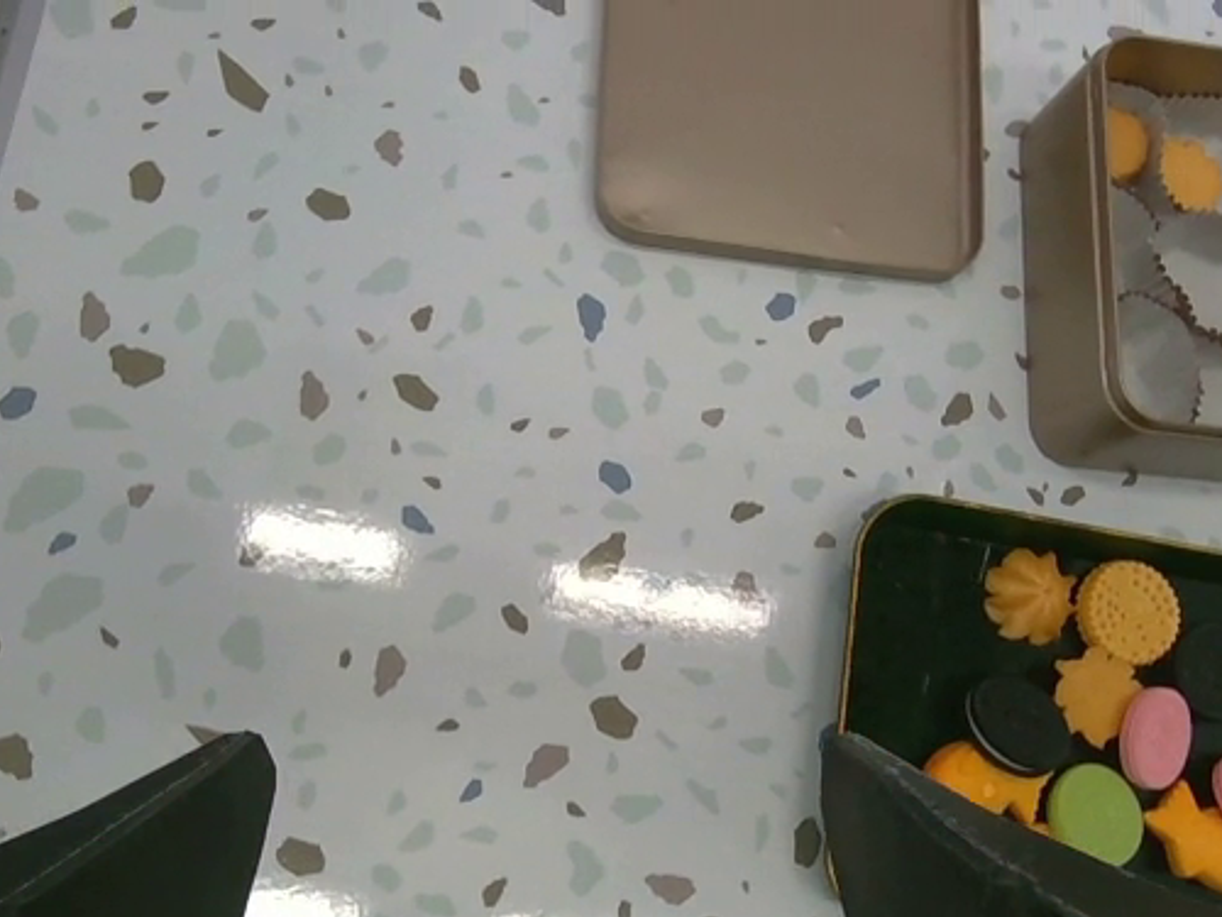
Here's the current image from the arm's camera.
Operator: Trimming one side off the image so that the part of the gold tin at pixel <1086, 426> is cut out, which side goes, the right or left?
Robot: right
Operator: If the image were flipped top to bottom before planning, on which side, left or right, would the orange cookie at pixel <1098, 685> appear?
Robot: right
